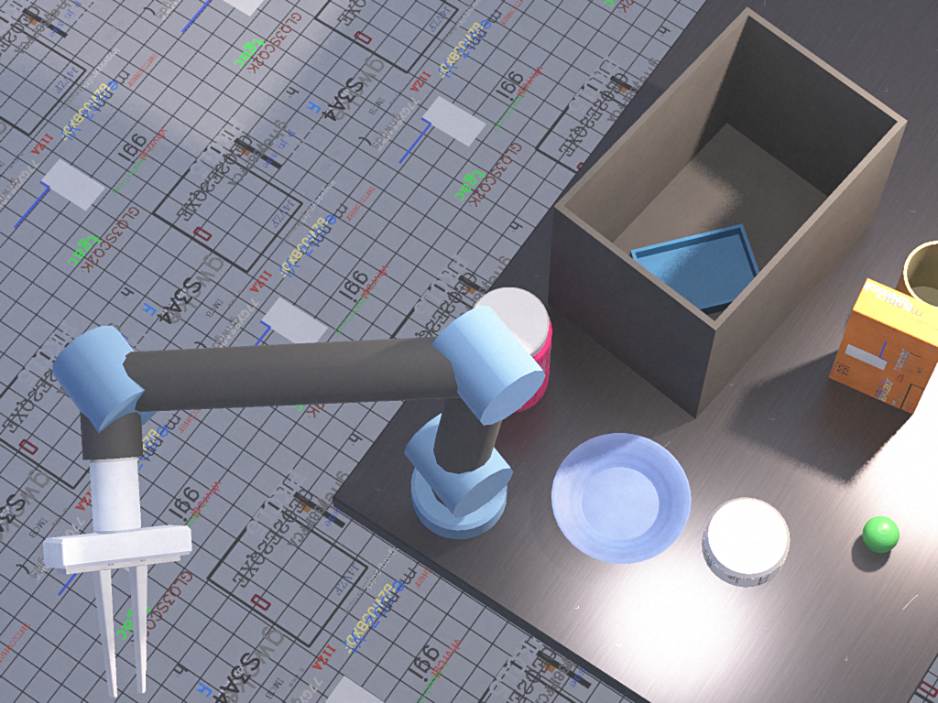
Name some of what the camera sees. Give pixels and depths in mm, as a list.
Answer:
- can (746, 542): 2237 mm
- plate (621, 498): 2289 mm

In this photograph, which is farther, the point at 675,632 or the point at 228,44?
the point at 228,44

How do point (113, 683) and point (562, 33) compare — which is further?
point (562, 33)

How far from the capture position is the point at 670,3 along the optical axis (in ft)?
10.99

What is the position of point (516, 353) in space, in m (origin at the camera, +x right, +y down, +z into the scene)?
(0.042, 0.002, 2.016)

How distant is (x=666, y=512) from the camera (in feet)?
7.47

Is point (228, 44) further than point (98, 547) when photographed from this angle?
Yes

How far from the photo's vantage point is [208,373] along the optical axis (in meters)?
2.07

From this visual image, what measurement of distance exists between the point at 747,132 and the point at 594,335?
0.968 ft

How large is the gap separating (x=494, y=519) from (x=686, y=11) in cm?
130.6

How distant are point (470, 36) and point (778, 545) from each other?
1.31 m

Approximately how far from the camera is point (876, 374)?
2.29 m

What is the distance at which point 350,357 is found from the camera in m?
2.04

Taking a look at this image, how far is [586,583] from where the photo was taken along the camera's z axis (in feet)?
7.40

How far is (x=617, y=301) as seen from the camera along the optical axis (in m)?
2.24

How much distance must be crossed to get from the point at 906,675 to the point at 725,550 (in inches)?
8.44

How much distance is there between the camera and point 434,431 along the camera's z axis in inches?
86.02

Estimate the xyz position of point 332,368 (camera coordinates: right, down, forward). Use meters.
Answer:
(-0.124, 0.015, 2.045)
